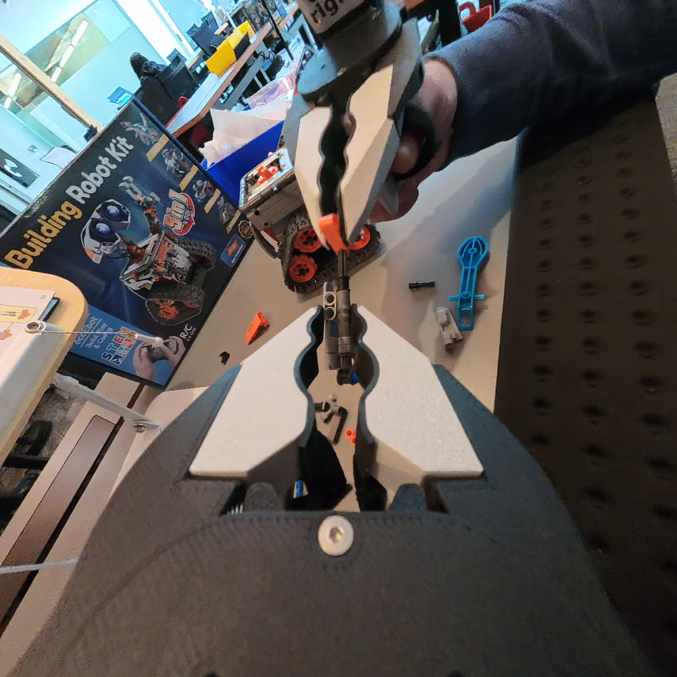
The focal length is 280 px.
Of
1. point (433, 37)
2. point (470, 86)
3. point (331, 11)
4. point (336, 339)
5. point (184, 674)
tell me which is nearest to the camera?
point (184, 674)

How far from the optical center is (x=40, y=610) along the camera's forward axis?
330 mm

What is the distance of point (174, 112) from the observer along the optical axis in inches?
107.44

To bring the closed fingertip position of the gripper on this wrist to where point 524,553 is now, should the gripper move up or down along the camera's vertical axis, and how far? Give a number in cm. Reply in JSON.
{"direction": "down", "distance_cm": 5.4}

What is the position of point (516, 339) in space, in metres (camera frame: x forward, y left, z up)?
(0.200, -0.126, 0.000)

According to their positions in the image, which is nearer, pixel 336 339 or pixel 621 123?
pixel 336 339

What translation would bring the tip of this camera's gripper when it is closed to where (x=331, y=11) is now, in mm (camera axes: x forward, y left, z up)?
(28, 5, 192)

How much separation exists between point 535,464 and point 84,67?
7.758 meters

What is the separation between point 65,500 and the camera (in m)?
0.413

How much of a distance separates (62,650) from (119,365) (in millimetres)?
422

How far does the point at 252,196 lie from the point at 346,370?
0.249m

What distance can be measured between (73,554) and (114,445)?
0.421 feet

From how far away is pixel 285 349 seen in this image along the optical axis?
10.2 centimetres

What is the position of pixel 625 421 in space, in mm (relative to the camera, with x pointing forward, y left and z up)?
(152, -153, -44)

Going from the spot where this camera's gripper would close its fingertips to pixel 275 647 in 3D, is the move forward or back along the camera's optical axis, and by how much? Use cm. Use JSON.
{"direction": "back", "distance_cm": 11.4}

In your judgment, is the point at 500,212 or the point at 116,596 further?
the point at 500,212

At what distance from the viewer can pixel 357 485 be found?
223 mm

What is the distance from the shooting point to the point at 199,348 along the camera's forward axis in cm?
43.5

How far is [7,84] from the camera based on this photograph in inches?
176.79

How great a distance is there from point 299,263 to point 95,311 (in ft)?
0.858

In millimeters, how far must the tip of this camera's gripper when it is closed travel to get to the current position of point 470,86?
205

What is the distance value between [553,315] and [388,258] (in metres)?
0.180

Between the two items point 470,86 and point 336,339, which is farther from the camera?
point 470,86

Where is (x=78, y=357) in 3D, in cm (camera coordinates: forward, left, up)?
(34.7, 31.8, -2.3)

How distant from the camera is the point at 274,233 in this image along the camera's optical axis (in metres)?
0.339

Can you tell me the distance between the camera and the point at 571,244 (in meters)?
0.210

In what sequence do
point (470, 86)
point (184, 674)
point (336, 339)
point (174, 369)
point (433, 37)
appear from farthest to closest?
1. point (433, 37)
2. point (174, 369)
3. point (470, 86)
4. point (336, 339)
5. point (184, 674)
